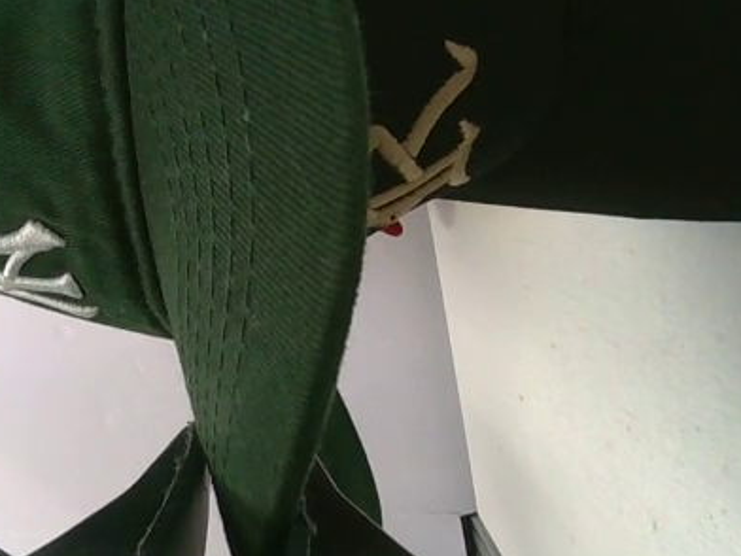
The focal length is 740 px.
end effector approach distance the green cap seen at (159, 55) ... 0.8 centimeters
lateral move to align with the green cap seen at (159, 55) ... left by 0.9 centimeters
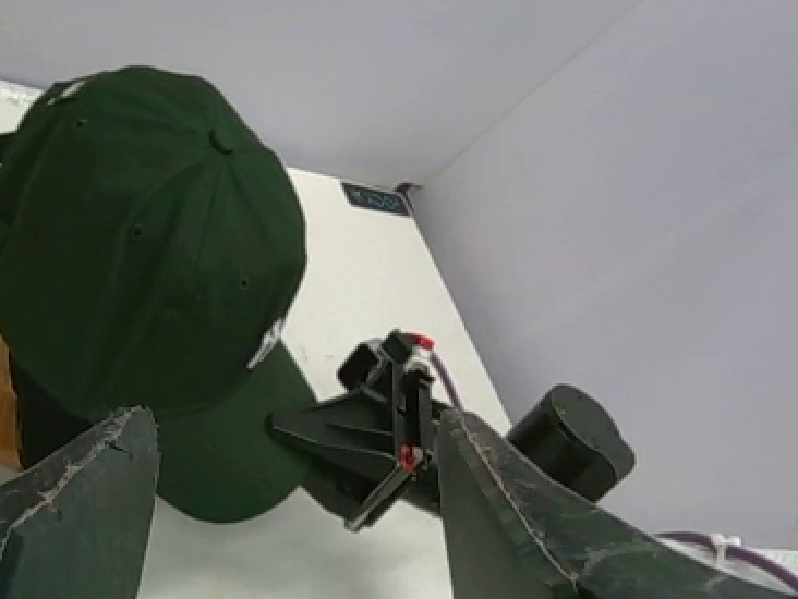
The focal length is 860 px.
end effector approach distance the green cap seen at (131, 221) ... 21.0 centimeters
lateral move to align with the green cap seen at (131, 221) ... left by 8.6 centimeters
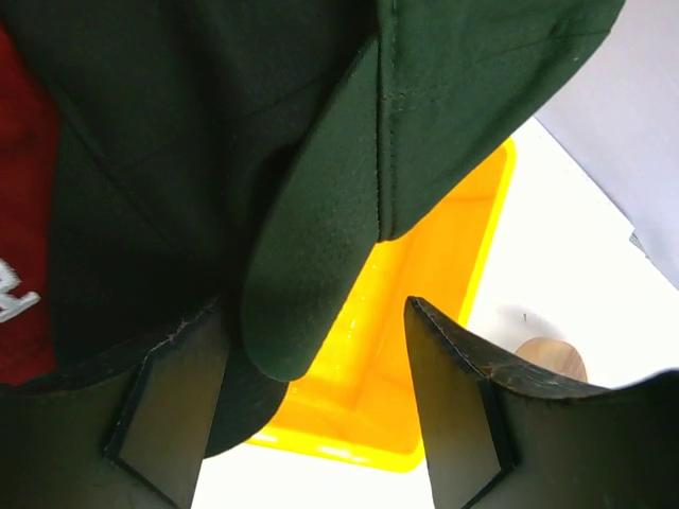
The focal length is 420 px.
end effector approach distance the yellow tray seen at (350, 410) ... 2.5 centimeters
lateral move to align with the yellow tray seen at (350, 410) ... right by 1.9 centimeters
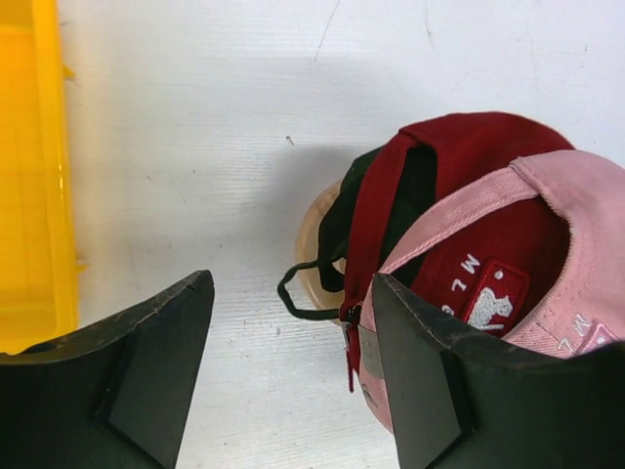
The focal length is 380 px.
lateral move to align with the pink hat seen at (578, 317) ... right by 9.5 centimeters
